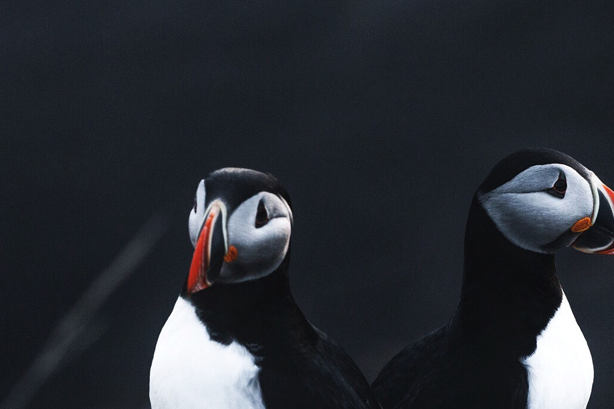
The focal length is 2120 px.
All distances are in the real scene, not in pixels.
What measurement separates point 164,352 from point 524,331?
1473 millimetres

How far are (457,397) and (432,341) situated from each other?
705mm

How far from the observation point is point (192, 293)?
22.9 ft

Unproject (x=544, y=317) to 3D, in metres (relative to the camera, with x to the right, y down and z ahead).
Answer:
(0.90, 0.43, 8.02)

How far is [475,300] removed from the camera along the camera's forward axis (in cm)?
802

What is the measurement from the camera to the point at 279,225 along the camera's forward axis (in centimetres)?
676

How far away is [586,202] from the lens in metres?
7.71

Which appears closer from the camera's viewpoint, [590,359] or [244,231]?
[244,231]

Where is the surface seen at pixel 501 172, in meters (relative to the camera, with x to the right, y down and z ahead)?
(0.72, -0.12, 7.84)

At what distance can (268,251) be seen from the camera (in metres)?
6.75

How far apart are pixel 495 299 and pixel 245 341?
1374 mm

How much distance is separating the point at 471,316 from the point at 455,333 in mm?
103

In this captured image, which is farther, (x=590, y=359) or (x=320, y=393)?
(x=590, y=359)

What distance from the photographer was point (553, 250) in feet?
26.0

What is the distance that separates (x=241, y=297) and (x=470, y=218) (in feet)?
4.68

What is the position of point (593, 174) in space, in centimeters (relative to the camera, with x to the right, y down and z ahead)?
(107, -11, 791)

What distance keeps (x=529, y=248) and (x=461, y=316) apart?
400 mm

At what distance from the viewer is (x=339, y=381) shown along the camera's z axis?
7.06 m

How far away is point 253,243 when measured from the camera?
666cm

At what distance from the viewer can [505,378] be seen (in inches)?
304
